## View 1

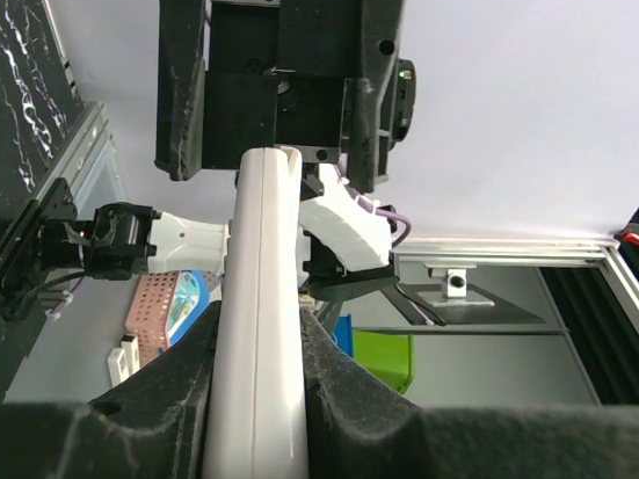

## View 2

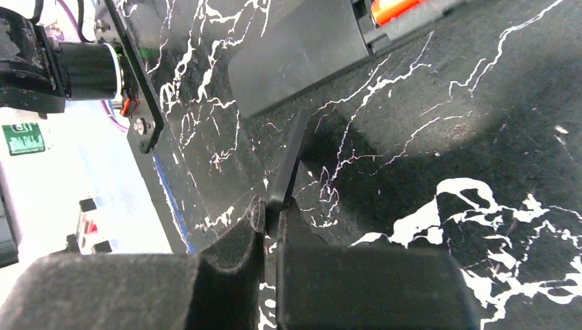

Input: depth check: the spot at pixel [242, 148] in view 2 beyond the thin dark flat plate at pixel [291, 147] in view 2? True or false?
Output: true
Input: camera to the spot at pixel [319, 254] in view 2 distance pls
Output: 3.4 cm
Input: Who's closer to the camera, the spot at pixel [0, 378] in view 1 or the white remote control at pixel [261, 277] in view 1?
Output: the white remote control at pixel [261, 277] in view 1
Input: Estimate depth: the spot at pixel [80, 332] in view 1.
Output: 72.1 cm
